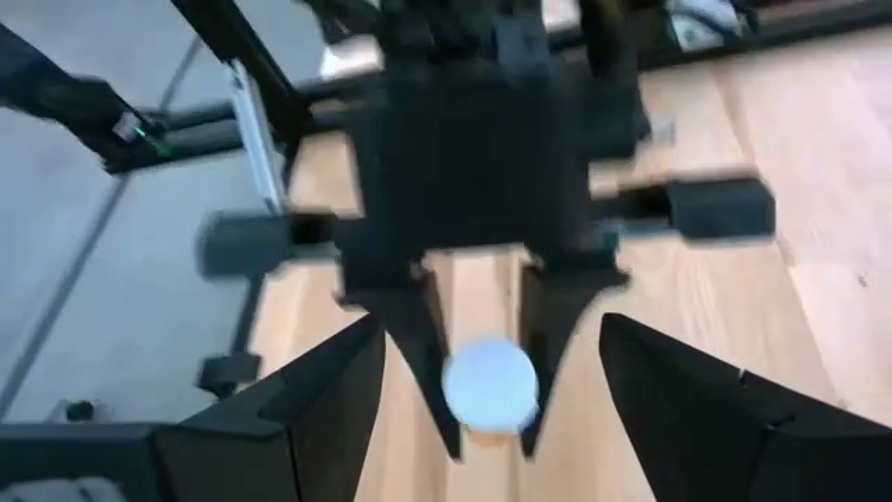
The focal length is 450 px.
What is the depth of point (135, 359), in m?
1.47
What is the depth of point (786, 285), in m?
0.29
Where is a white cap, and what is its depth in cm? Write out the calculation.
Pixel: (491, 384)
Opposite edges: (443, 385), (537, 385)
Apparent size = 537 - 443 = 94 px
Real size ≈ 2.6 cm
Depth = focal length · real size / apparent size = 450 · 2.6 / 94 = 12.4 cm
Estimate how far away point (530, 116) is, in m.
0.08
